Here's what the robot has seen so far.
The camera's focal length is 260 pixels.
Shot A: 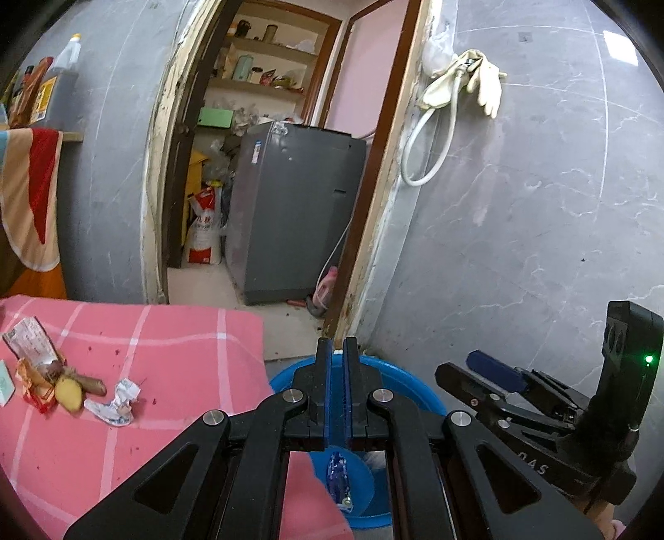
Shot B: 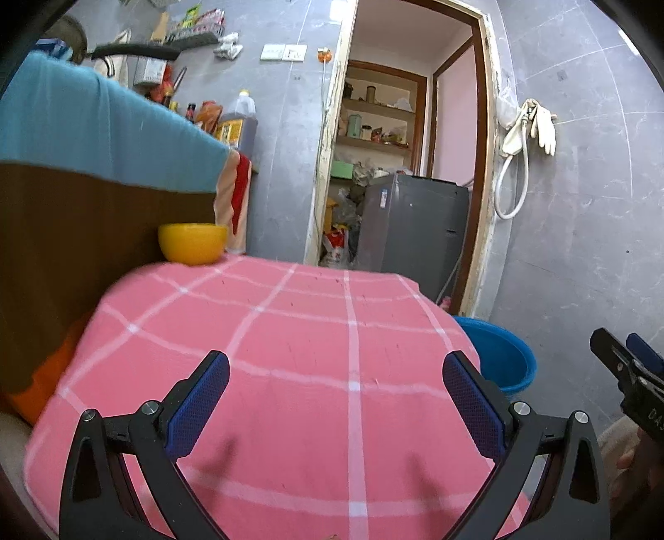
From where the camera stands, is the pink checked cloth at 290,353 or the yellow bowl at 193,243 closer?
The pink checked cloth is closest.

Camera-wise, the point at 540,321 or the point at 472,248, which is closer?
The point at 540,321 is in front.

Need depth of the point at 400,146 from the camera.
It's roughly 76.0 in from the lens.

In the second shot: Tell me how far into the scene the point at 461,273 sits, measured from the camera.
About 41.6 in.

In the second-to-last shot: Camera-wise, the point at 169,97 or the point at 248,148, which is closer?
The point at 169,97, by the look of it.

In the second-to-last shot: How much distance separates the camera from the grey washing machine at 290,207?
Around 40.7 in.

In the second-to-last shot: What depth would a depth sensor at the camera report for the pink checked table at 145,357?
Estimated at 7.5 in.

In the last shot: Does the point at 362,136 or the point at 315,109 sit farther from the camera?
The more distant is the point at 362,136.

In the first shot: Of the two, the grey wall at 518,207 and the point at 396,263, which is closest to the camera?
The grey wall at 518,207 sits closer.

